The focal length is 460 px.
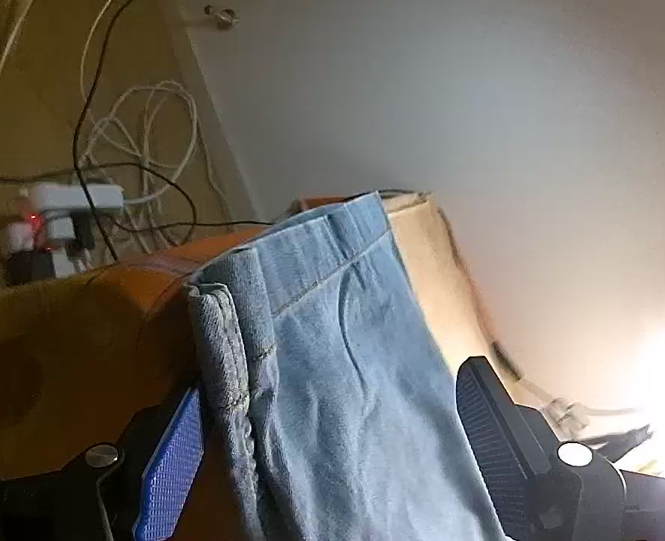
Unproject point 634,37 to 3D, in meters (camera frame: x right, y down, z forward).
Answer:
(0.467, -0.349, 0.525)

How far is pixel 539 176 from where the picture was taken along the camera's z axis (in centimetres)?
63.5

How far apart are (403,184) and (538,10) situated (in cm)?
36.0

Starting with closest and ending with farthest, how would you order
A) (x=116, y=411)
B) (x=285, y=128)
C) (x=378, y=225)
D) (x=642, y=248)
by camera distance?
(x=116, y=411)
(x=378, y=225)
(x=642, y=248)
(x=285, y=128)

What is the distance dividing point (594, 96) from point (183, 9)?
76.6 cm

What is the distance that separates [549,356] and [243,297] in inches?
26.72

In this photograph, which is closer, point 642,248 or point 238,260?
point 238,260

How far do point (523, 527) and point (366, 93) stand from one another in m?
0.712

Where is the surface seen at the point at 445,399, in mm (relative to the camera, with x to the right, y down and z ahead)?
(72, 84, 283)

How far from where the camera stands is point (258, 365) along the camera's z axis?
0.133 m

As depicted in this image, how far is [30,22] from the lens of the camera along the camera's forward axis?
1.575ft

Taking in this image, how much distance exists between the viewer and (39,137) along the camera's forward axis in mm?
469

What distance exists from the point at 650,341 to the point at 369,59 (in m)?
0.657

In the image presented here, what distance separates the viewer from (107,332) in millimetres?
132

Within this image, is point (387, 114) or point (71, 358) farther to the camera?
point (387, 114)

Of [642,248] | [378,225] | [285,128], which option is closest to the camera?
[378,225]

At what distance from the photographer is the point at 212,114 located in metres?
0.785

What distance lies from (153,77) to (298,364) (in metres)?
0.714

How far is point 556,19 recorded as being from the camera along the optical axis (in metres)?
0.567

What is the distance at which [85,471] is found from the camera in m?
0.072

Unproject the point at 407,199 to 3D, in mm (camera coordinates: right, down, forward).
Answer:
(82, -78, 494)

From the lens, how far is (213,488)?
0.115 metres

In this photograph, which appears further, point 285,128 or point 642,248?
point 285,128
